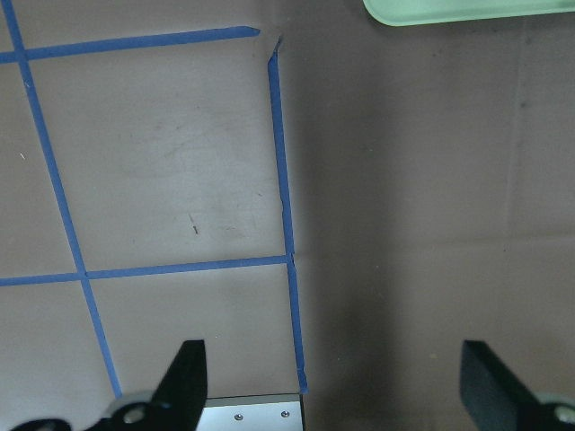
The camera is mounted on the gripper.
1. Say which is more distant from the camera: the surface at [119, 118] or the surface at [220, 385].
surface at [220, 385]
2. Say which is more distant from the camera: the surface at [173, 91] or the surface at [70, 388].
surface at [70, 388]
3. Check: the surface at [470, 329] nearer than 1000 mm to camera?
yes
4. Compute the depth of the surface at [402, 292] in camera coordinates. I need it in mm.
501
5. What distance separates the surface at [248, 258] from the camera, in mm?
484
